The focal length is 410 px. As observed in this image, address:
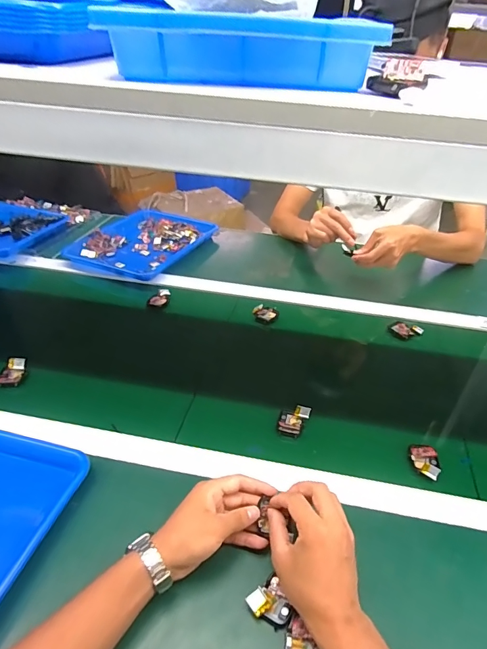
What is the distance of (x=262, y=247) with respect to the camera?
3.431 feet

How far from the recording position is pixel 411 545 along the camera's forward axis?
0.433 meters

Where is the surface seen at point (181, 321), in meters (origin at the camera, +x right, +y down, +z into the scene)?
(-0.119, -0.001, 0.830)

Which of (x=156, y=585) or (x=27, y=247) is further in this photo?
(x=27, y=247)

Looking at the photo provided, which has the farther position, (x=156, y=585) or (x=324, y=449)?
(x=324, y=449)

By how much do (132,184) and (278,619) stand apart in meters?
2.437

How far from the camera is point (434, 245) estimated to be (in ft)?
2.828

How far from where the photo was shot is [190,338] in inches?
33.65

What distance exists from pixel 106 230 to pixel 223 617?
3.015ft

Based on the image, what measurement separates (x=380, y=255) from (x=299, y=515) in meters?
0.567

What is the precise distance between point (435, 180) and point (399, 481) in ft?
1.275

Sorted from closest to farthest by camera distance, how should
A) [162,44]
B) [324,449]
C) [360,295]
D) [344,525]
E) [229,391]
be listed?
[162,44], [344,525], [324,449], [229,391], [360,295]

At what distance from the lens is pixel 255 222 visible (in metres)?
2.390

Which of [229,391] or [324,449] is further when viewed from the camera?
[229,391]

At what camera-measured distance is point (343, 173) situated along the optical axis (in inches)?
12.42

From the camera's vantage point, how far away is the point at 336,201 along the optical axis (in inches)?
43.54

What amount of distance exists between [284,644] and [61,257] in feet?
2.801

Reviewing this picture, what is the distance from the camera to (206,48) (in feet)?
1.065

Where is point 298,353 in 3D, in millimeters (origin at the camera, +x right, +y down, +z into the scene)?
(124, 67, 880)

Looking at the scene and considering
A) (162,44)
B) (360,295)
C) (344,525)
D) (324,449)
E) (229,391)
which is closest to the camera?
(162,44)

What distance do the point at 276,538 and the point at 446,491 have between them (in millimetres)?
246

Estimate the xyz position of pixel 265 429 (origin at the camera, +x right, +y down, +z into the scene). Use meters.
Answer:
(0.034, 0.153, 0.573)

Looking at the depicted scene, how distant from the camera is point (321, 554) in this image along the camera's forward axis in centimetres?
34.9
